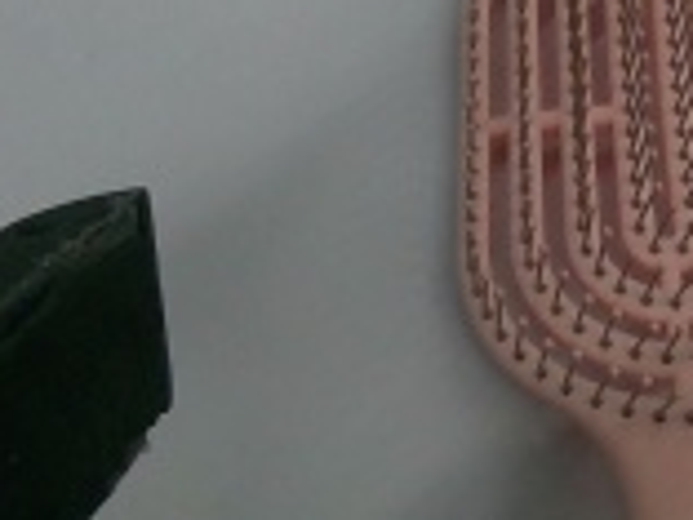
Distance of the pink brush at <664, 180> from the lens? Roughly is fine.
About 17 cm.

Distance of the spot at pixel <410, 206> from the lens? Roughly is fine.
About 19 cm.

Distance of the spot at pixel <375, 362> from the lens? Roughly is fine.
About 18 cm.

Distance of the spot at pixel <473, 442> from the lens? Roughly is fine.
About 17 cm.

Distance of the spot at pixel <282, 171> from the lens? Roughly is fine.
About 19 cm.

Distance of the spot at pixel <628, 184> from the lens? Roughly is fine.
About 17 cm.

